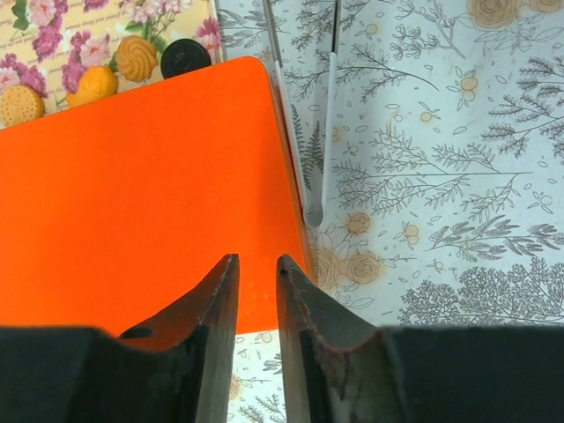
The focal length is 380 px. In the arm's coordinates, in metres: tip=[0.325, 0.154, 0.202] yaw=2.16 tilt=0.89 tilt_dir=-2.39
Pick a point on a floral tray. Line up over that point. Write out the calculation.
Floral tray: pixel (30, 43)
Spot straight below the gripper: (293, 240)
Offset right in the picture ≈ -0.277 m
Offset up in the picture ≈ 0.197 m
Picture right, in the arm's axes = (cos(yaw), sin(yaw)) = (cos(2.16), sin(2.16)) = (-0.556, 0.831)
Picture up, in the arm's axes = (-sin(yaw), cos(yaw)) = (-0.831, -0.556)
Move = offset right · picture right + offset up · picture up = -0.277 · (-0.556, 0.831) + 0.197 · (-0.831, -0.556) = (-0.010, -0.340) m
Target = tip + move = (0.325, 0.154) + (-0.010, -0.340) = (0.315, -0.186) m
Distance to move = √((-0.010)² + (-0.340)²) = 0.340 m
Lined up already (within 0.02 m)? 0.340 ≥ 0.02, so no
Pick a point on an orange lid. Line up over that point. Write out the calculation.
Orange lid: pixel (97, 202)
Spot straight below the gripper: (293, 240)
Offset right in the picture ≈ -0.157 m
Offset up in the picture ≈ 0.029 m
Picture right, in the arm's axes = (cos(yaw), sin(yaw)) = (cos(2.16), sin(2.16)) = (-0.556, 0.831)
Picture up, in the arm's axes = (-sin(yaw), cos(yaw)) = (-0.831, -0.556)
Move = offset right · picture right + offset up · picture up = -0.157 · (-0.556, 0.831) + 0.029 · (-0.831, -0.556) = (0.063, -0.147) m
Target = tip + move = (0.325, 0.154) + (0.063, -0.147) = (0.388, 0.007) m
Distance to move = √(0.063² + (-0.147)²) = 0.160 m
Lined up already (within 0.02 m)? 0.160 ≥ 0.02, so no
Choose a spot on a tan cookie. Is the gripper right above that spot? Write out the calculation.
Tan cookie: pixel (22, 103)
Spot straight below the gripper: (293, 240)
Offset right in the picture ≈ -0.279 m
Offset up in the picture ≈ 0.133 m
Picture right, in the arm's axes = (cos(yaw), sin(yaw)) = (cos(2.16), sin(2.16)) = (-0.556, 0.831)
Picture up, in the arm's axes = (-sin(yaw), cos(yaw)) = (-0.831, -0.556)
Move = offset right · picture right + offset up · picture up = -0.279 · (-0.556, 0.831) + 0.133 · (-0.831, -0.556) = (0.045, -0.306) m
Target = tip + move = (0.325, 0.154) + (0.045, -0.306) = (0.370, -0.152) m
Distance to move = √(0.045² + (-0.306)²) = 0.309 m
Lined up (within 0.02 m)? 0.309 ≥ 0.02, so no
